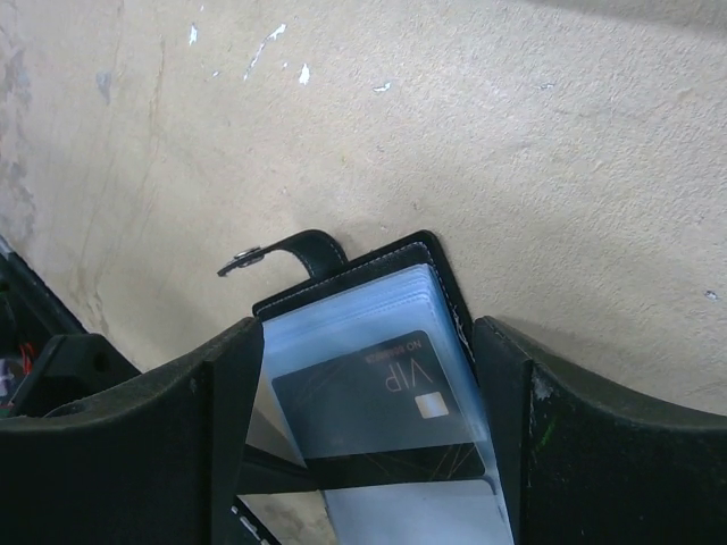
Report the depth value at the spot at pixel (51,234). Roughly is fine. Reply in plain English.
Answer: Looks like 0.33m.
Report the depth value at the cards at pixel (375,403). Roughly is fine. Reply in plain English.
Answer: Looks like 0.17m.
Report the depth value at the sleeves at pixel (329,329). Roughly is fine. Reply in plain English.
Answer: Looks like 0.18m.
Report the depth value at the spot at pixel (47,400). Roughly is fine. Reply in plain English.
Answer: Looks like 0.16m.
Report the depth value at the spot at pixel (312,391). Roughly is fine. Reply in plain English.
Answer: Looks like 0.19m.
